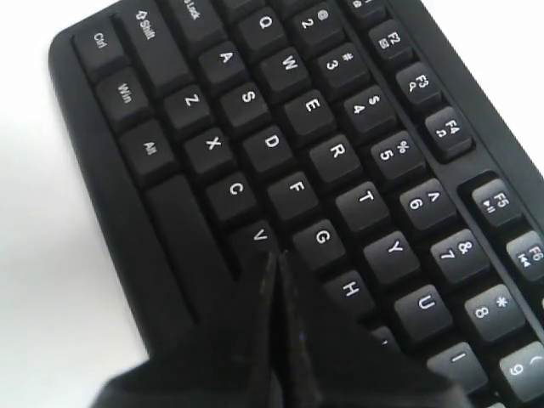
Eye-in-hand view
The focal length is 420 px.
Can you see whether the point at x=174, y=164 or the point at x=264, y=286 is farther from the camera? point at x=174, y=164
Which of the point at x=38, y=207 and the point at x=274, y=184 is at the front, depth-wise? point at x=274, y=184
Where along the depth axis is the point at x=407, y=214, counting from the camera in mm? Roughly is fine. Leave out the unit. 137
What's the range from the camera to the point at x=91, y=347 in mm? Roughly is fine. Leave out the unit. 155
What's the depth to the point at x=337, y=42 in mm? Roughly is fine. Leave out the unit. 153
